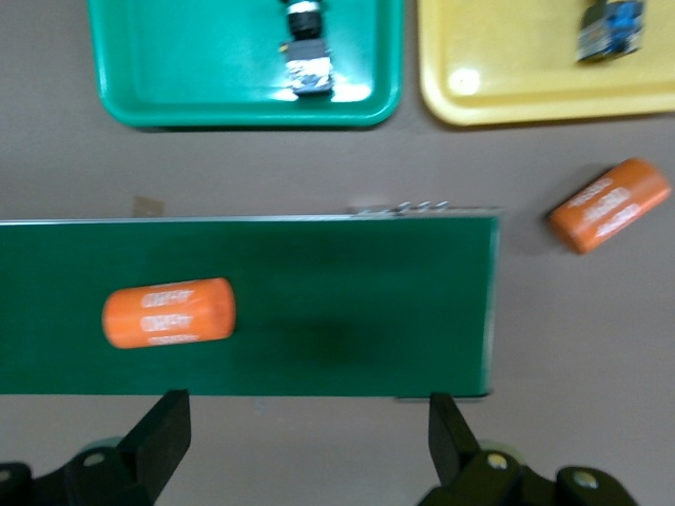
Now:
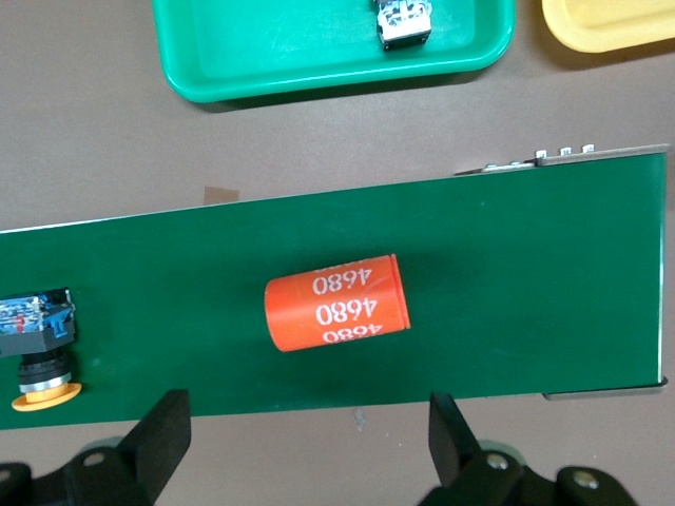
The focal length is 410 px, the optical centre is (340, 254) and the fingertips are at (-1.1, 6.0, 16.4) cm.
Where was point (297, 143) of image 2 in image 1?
[218, 168]
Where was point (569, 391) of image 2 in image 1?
[410, 397]
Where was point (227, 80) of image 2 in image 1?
[157, 107]
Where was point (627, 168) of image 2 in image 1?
[467, 226]
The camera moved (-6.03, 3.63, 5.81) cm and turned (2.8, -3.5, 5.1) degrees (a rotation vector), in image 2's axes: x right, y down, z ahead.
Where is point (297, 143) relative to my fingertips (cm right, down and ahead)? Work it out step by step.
In image 1: (218, 168)
Lens distortion: small
Without the rotation = (218, 168) rotated by (-2.8, 3.5, -5.1) degrees = (240, 200)
Parallax in x = 240 − 297 = -57 px
Pixels from centre = 240 − 340 = -100 px
Depth = (focal length × move right − pixels from centre × move ahead) / parallax = (410 × (-6.03) − (-100) × 5.81) / (-57) = (-2472.3 − (-581)) / (-57) = -1891.3 / (-57) = 33.2 cm
Right of the camera = (x − centre x) × depth / focal length = (297 − 340) × 33.2 / 410 = -3.5 cm
Down from the camera = (y − centre y) × depth / focal length = (143 − 254) × 33.2 / 410 = -9.0 cm
From the fingertips = (right, down, depth) − fingertips = (-3.5, -9.0, 33.2) − (-1.1, 6.0, 16.4) = (-2.4, -15.0, 16.8) cm
Between the fingers? no
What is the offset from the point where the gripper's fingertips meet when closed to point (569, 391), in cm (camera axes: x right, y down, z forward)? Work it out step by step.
In image 1: (410, 397)
Lens distortion: small
Without the rotation = (410, 397) rotated by (-2.8, 3.5, -5.1) degrees = (451, 414)
Parallax in x = 451 − 569 = -118 px
Pixels from centre = 451 − 340 = 111 px
Depth = (focal length × move right − pixels from centre × move ahead) / parallax = (410 × (-6.03) − 111 × 5.81) / (-118) = (-2472.3 − 644.91) / (-118) = -3117.21 / (-118) = 26.4 cm
Right of the camera ≈ 14.9 cm
Down from the camera ≈ 8.9 cm
From the fingertips = (right, down, depth) − fingertips = (14.9, 8.9, 26.4) − (-1.1, 6.0, 16.4) = (16.0, 2.9, 10.0) cm
Between the fingers? no
